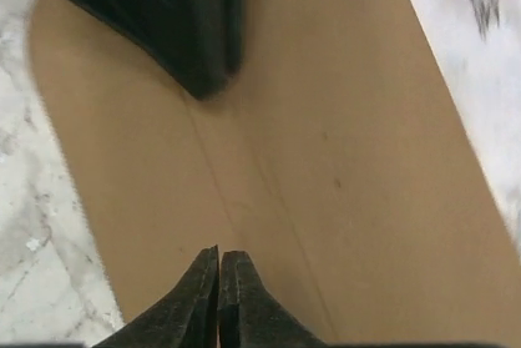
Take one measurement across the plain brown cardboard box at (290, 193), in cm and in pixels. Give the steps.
True size ≈ 13.7 cm
Endpoints: (105, 265), (461, 128)
Size in the image = √((461 − 105)² + (265 − 128)²) = 381 px
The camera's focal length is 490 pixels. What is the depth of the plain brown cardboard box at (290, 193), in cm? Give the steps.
Depth = focal length × true size ÷ size in the image = 490 × 13.7 ÷ 381 = 17.6 cm
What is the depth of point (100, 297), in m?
0.229
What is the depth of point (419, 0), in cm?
22.9
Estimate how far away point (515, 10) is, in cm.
22.6
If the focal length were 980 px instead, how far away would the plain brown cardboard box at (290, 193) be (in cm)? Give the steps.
Depth = focal length × true size ÷ size in the image = 980 × 13.7 ÷ 381 = 35.2 cm
